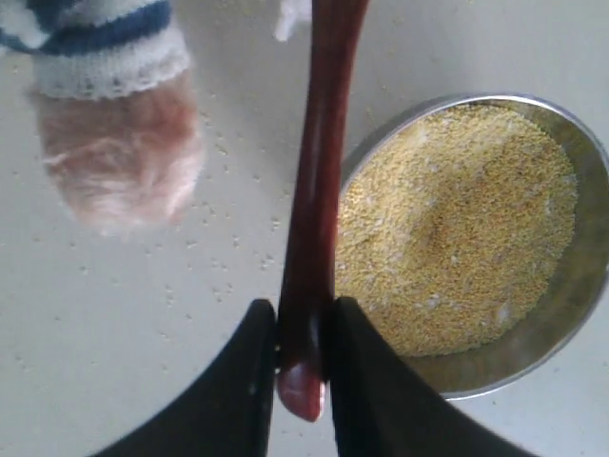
Question: distance camera point (175, 248)
(Unit: mm) No need to be exact. Just the number.
Answer: 245

Question: From the camera, how far is point (375, 192) in mm? No need to be exact. Just the number.
Answer: 199

Question: how far point (375, 192) from point (175, 248)
(Unit: mm) No need to be exact. Just the number.
Answer: 111

Question: Is point (78, 215) less than 360 mm away from where the picture was taken? (yes/no)
Answer: yes

Question: Report the depth value at point (535, 407). (Unit: mm) No need to be exact. Just the number.
Answer: 312

Question: Is point (397, 208) further away from the camera than point (128, 224)? (yes/no)
Answer: yes

Question: Estimate how far from the lens point (463, 114) is. (Unit: mm) No need to be exact. Just the number.
Answer: 201

Question: How far apart are point (397, 208) and point (128, 224) in real space, point to point in mm? No need to be exact. Just the number.
Answer: 115

